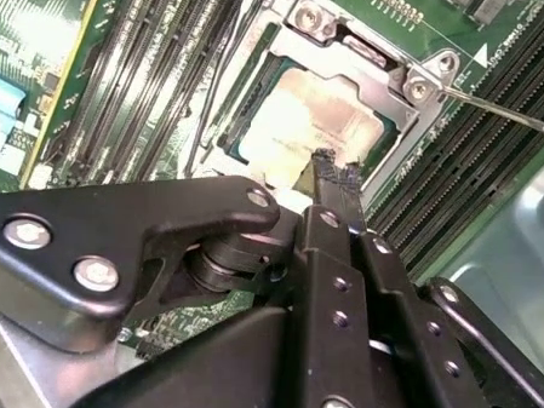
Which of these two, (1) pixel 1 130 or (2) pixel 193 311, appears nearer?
(1) pixel 1 130

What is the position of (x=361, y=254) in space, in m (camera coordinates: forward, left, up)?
(0.118, -0.022, -0.013)

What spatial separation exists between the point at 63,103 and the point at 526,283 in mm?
173

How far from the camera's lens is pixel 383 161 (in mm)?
185

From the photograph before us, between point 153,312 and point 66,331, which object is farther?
point 153,312

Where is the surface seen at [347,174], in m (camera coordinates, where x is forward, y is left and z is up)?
(0.159, -0.025, 0.010)

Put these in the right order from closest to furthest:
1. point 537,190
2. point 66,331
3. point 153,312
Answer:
point 66,331 < point 153,312 < point 537,190

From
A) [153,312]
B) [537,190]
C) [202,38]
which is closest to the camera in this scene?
[153,312]

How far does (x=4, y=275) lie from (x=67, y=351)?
0.014m

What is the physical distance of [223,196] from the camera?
10.7 cm

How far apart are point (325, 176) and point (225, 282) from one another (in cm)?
5.6

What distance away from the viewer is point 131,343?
9.44 inches

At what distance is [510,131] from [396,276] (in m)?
0.103

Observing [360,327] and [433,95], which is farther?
[433,95]

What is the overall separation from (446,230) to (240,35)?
0.386ft

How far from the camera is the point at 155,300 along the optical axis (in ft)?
0.323

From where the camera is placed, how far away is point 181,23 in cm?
16.0

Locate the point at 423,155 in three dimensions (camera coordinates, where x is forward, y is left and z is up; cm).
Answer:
(18.8, -6.0, 1.9)

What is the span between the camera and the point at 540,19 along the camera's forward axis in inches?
6.42

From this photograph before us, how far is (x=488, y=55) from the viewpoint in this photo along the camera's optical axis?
0.555 feet

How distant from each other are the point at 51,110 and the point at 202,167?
0.058 m

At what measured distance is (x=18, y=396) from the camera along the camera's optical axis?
67 millimetres

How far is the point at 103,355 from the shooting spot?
0.237 ft
